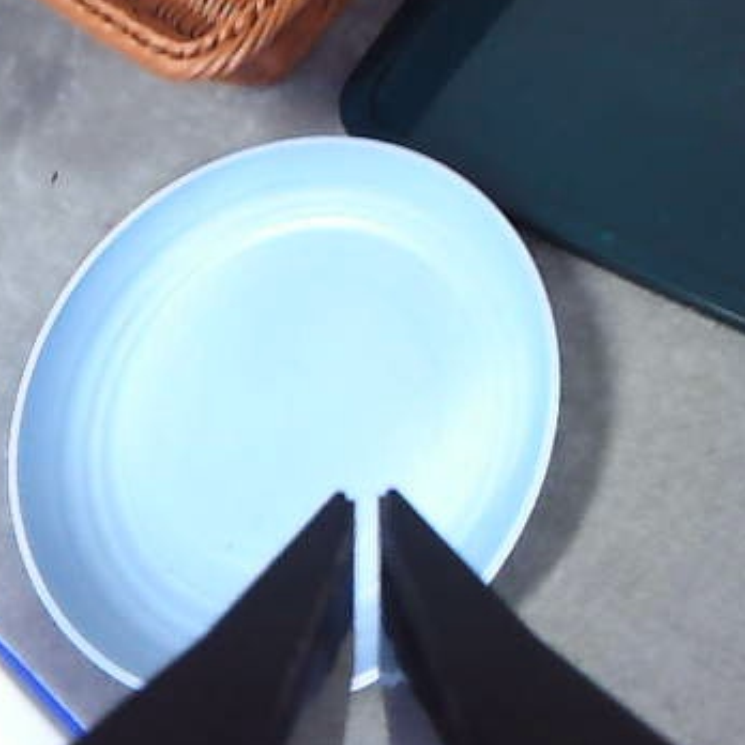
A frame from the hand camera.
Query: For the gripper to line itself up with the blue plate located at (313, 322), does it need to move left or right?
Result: Left
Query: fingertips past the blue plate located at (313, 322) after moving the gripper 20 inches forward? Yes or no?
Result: Yes
